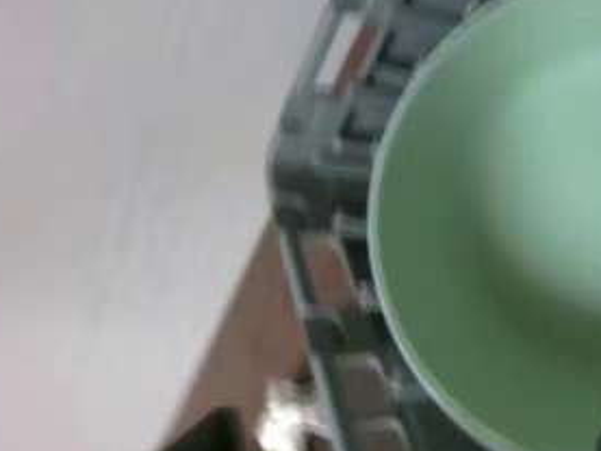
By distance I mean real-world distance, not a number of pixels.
Point x=413, y=224 and point x=354, y=209 sit about 0.297m from each other.
Along the camera's viewing axis, point x=309, y=376 is 0.628m out.
Of point x=389, y=74 and point x=478, y=417, the one in front from the camera's view is point x=478, y=417.
The distance from the camera to point x=413, y=224 is 0.196m.
Measured from the camera, the farther of point x=354, y=209 and point x=226, y=33 is point x=226, y=33.
The camera sees point x=81, y=313 at a depth of 0.830m.
